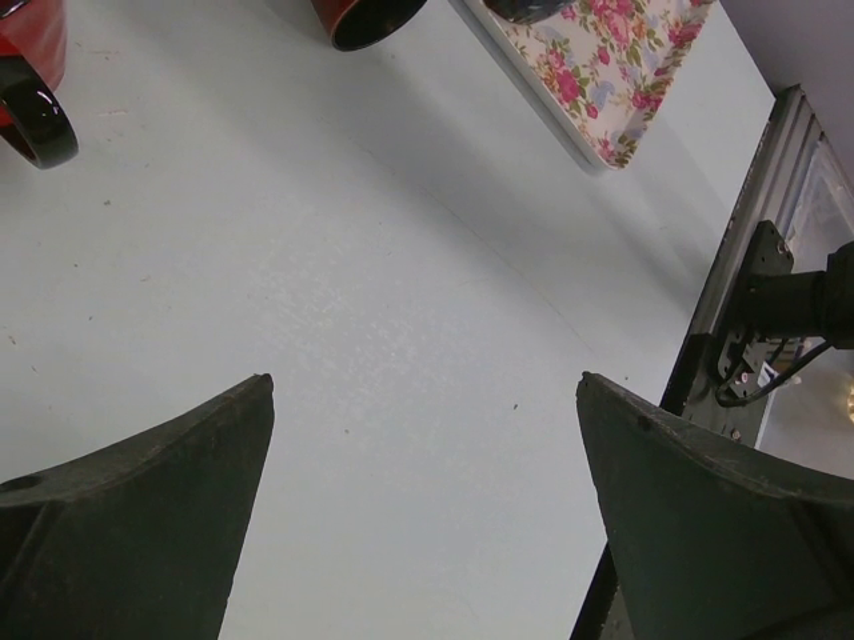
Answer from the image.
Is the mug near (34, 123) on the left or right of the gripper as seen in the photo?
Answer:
left
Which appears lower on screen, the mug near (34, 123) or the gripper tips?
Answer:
the gripper tips
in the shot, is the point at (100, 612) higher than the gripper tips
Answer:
no
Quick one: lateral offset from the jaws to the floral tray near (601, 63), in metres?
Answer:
0.144 right
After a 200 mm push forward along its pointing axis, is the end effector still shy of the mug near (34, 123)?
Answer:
no
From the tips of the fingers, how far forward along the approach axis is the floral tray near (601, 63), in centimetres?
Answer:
35.9
